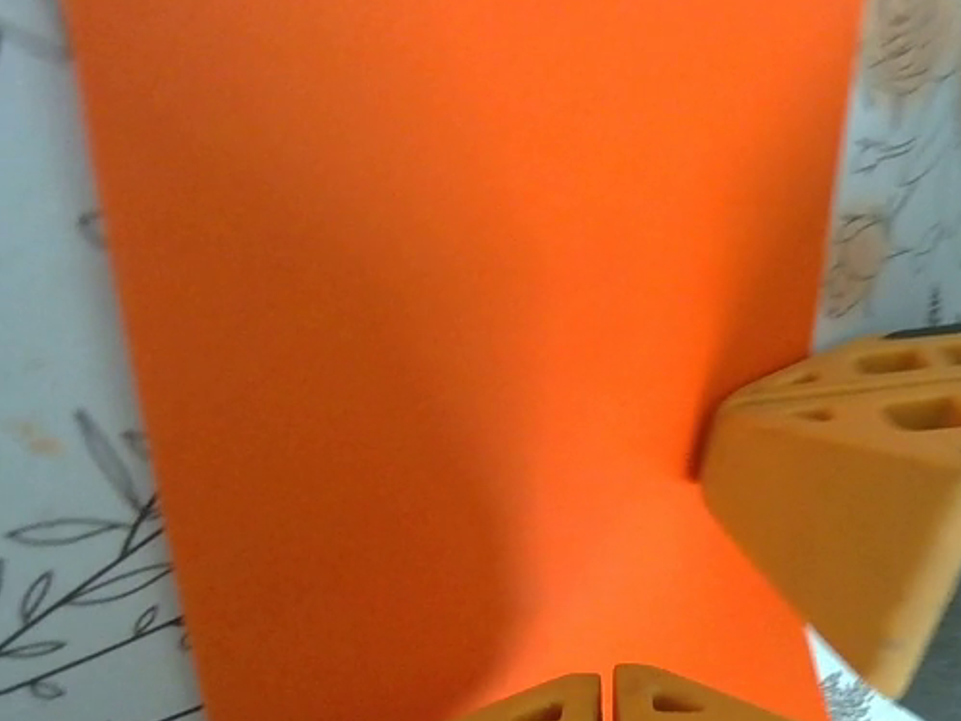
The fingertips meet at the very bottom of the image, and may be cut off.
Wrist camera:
fingertip move to the orange paper near (x=461, y=224) (centimeters; count right and up and forward as positive) ... [-1.5, 5.7, 0.8]
